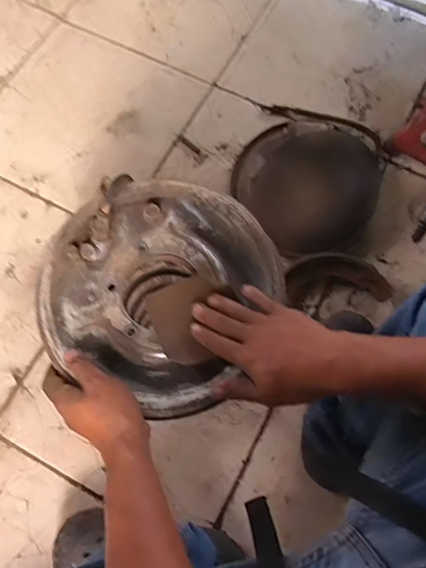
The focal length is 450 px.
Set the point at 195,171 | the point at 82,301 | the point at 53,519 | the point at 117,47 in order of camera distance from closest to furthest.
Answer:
1. the point at 82,301
2. the point at 53,519
3. the point at 195,171
4. the point at 117,47

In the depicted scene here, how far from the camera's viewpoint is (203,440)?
74.4 centimetres

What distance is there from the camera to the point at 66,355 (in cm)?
47.3

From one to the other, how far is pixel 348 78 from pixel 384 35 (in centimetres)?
15.6

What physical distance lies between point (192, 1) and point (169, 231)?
0.785 m

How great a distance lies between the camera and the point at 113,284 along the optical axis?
0.510 metres

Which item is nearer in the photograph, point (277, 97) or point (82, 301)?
point (82, 301)

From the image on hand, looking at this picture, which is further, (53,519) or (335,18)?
(335,18)

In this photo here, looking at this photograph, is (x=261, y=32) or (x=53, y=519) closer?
(x=53, y=519)

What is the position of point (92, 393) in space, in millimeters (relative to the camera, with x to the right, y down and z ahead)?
(-117, 106, 434)

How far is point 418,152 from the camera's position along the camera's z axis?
2.920 ft

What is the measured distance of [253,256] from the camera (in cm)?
52.6

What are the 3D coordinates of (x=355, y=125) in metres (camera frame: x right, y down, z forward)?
(0.297, -0.330, 0.931)

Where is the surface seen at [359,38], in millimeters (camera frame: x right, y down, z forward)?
(331, -555, 1012)

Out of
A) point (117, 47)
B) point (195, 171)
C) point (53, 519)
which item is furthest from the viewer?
point (117, 47)

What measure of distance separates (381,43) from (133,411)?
98.2 cm

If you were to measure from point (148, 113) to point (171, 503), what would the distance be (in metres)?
0.751

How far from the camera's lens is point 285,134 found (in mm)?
865

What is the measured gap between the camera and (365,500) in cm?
42.5

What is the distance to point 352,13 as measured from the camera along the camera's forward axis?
103.7 cm

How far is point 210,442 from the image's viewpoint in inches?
29.26

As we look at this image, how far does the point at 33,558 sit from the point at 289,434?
0.448m

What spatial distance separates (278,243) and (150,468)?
589 millimetres
